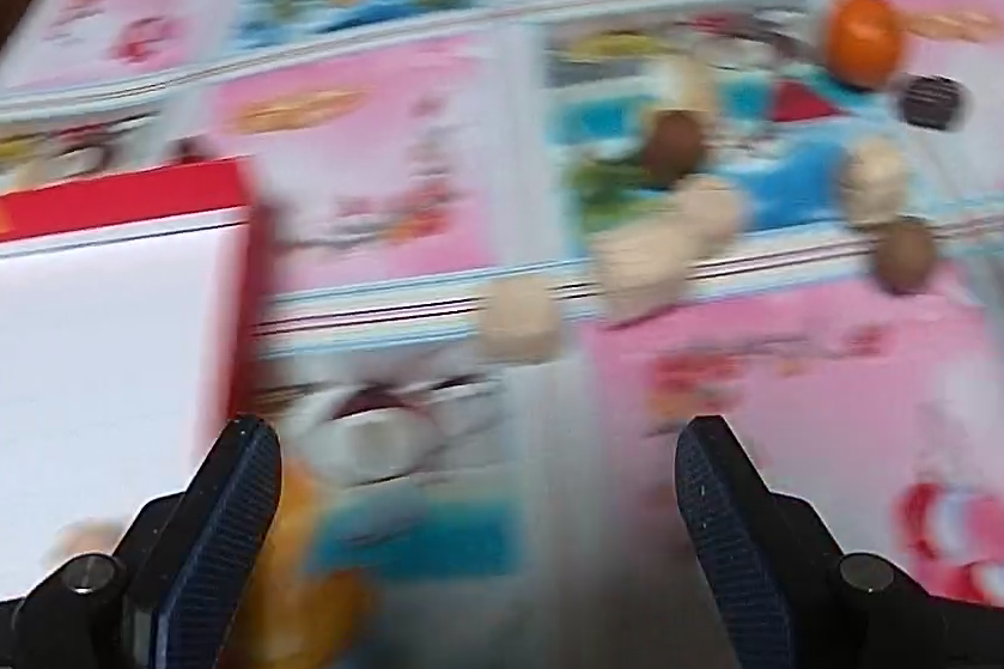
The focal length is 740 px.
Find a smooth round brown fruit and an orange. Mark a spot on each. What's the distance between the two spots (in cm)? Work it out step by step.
Smooth round brown fruit: pixel (675, 150), depth ~ 21.9 cm
Orange: pixel (860, 30), depth ~ 23.1 cm
Offset across the image ~ 9.0 cm
Depth offset = 23.1 - 21.9 = 1.2 cm
Distance = sqrt(offset across the image**2 + depth offset**2) = sqrt(9.0**2 + 1.2**2) = 9.1 cm
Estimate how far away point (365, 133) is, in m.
0.278
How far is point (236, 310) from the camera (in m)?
0.200
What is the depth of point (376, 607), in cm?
16.0
